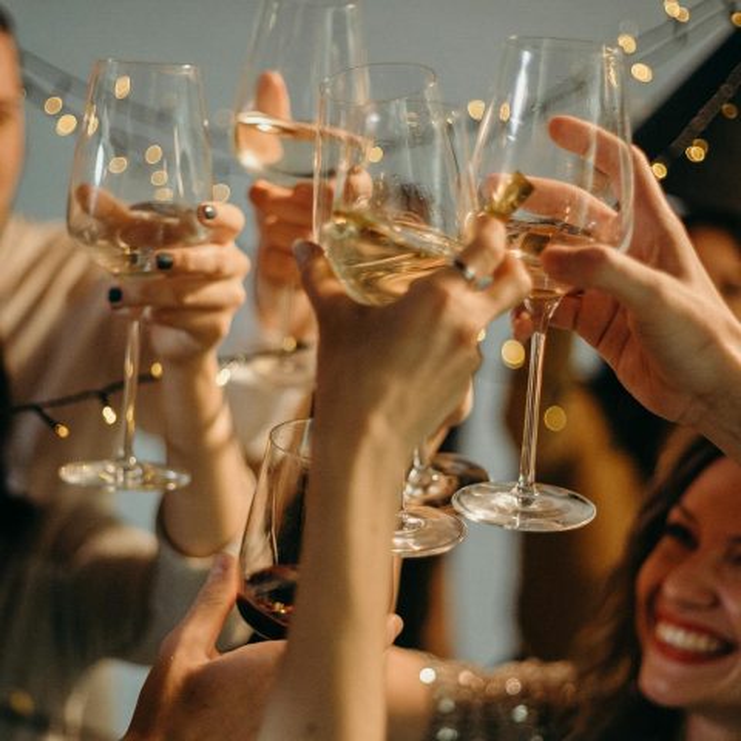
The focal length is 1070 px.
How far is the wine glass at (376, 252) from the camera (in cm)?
65.1
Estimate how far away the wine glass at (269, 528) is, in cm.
60.8
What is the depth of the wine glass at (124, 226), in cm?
86.4
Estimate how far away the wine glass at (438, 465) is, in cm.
94.6
